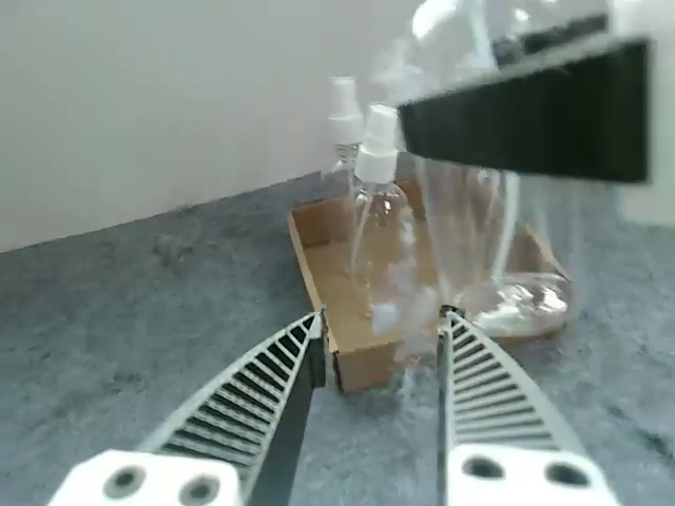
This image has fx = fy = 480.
Operator: Is the surface at (229, 31) farther from the camera than the surface at (213, 435), or is it the other way around?
Robot: The surface at (229, 31)
Operator: how far away is the surface at (50, 76) from the camera in this shot
Robot: 14.7 in
Operator: What's the distance from my viewpoint to the surface at (180, 332)?
Robot: 13.5 in
